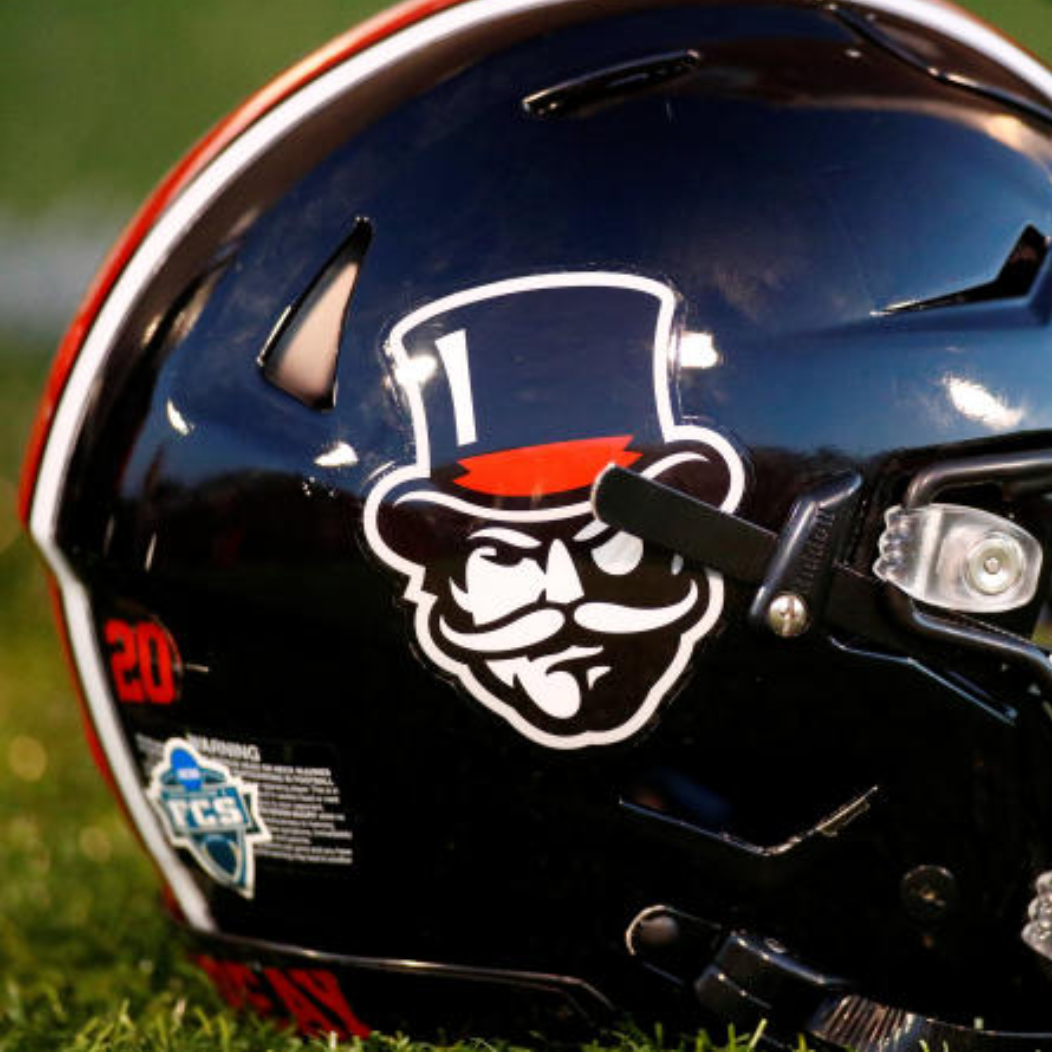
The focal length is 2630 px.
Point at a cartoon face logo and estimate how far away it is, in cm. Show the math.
Position in the image: (530, 499)
Edge pixels: (526, 277), (568, 745)
Span in pixels = √((568 - 526)² + (745 - 277)²) = 470 px
Physical span ≈ 11.0 cm
Depth = focal length · physical span / span in pixels = 2630 · 11.0 / 470 = 61.6 cm
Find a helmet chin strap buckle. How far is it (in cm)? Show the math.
Position in the image: (804, 559)
Edge pixels: (774, 632), (845, 473)
Span in pixels = √((845 - 774)² + (632 - 473)²) = 174 px
Physical span ≈ 4.1 cm
Depth = focal length · physical span / span in pixels = 2630 · 4.1 / 174 = 62.0 cm
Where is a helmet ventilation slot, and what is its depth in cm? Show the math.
Position in the image: (315, 327)
Edge pixels: (289, 393), (360, 218)
Span in pixels = √((360 - 289)² + (393 - 218)²) = 189 px
Physical span ≈ 4.5 cm
Depth = focal length · physical span / span in pixels = 2630 · 4.5 / 189 = 62.6 cm
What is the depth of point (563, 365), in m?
0.615
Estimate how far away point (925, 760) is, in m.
0.638
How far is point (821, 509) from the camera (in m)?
0.615
